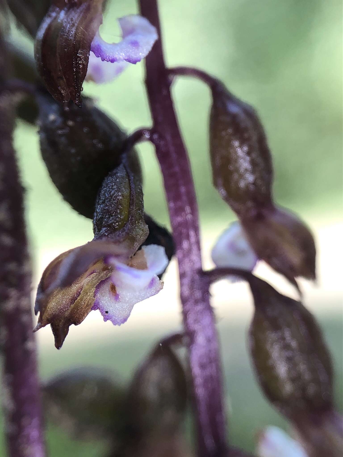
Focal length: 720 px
What is the depth value of the white orchid lip seen at (130, 283)? No need to be exact. 4 cm
Tell me how far into the scene the swollen seed capsule seen at (289, 353) sits, measured from the camera. No need to be exact. 5 cm
depth from camera for the purple-spotted lip seen at (129, 42)
No need to be exact. 4 cm
dist the purple-spotted lip seen at (129, 42) to point (275, 259)? No need to be exact. 2 cm
If I'm looking through this camera, how far away is point (218, 139)? No need to be exact. 5 cm
how far away is point (51, 19) from the camera in this shot
No need to be exact. 4 cm
Find the depth of point (6, 339). No need to be exact. 5 cm
